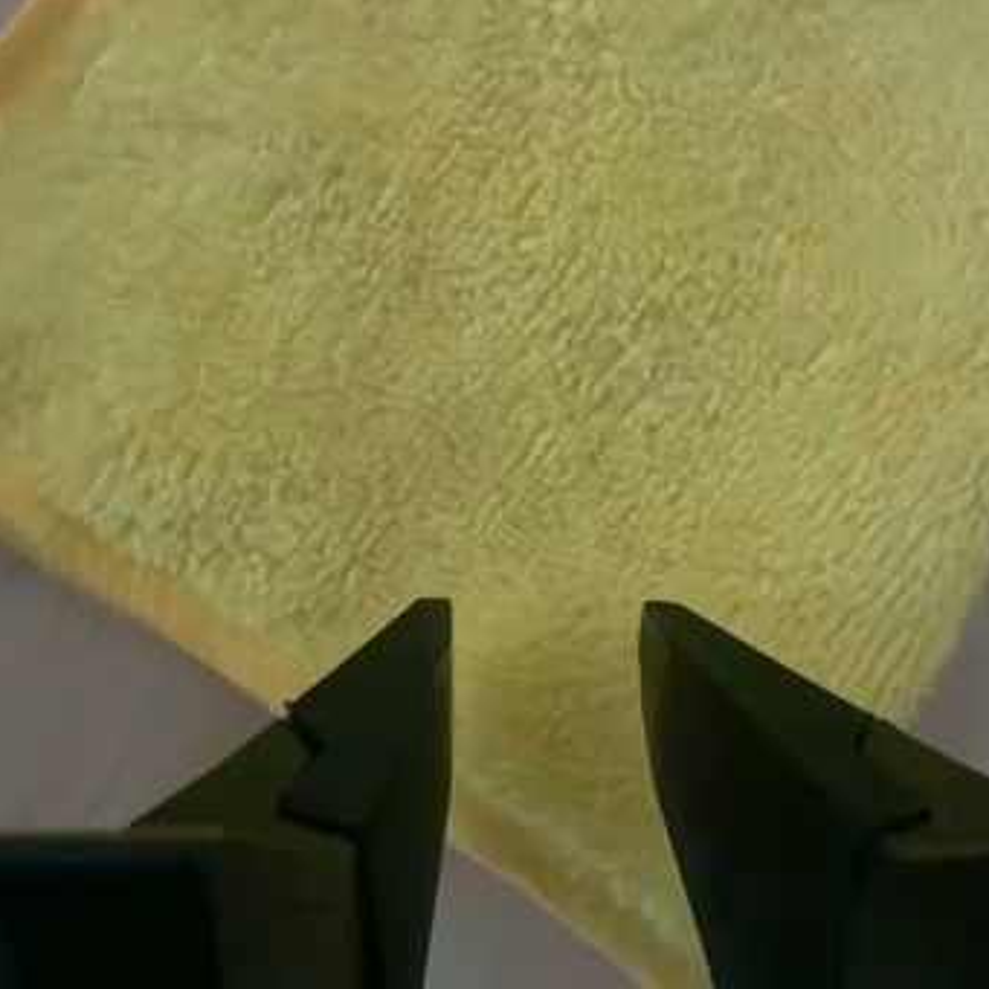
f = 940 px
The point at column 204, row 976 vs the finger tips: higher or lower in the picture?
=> The point at column 204, row 976 is lower in the picture.
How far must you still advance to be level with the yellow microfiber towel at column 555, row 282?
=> About 0.037 metres along the axis.
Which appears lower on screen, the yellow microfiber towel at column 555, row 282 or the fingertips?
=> The fingertips are lower in the picture.
